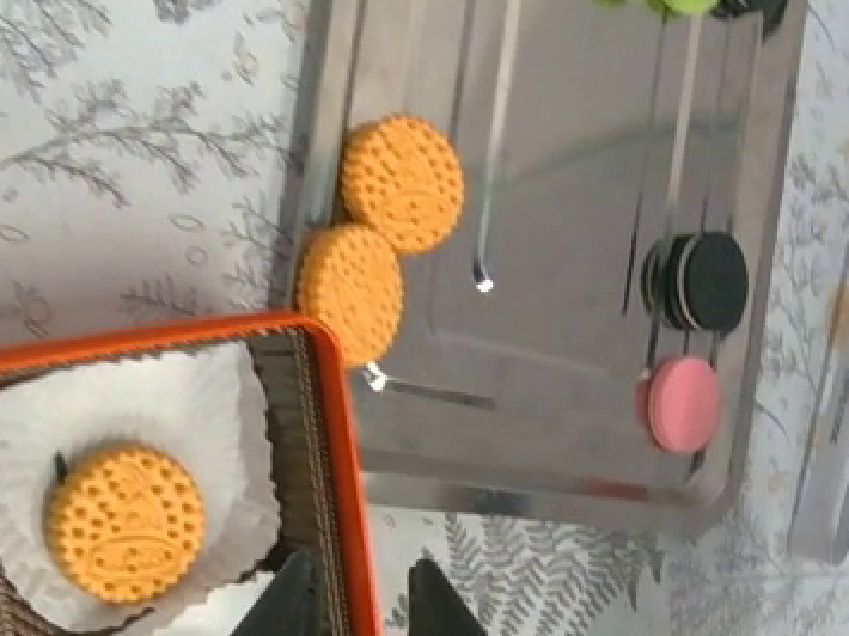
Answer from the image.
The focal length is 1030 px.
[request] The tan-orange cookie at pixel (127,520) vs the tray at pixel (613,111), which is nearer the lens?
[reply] The tan-orange cookie, it seems.
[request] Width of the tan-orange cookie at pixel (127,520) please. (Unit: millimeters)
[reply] Looks like 47 mm.
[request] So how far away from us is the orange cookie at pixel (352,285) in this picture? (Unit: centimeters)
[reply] Around 34.6 cm.
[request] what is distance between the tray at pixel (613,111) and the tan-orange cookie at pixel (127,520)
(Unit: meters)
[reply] 0.273 m
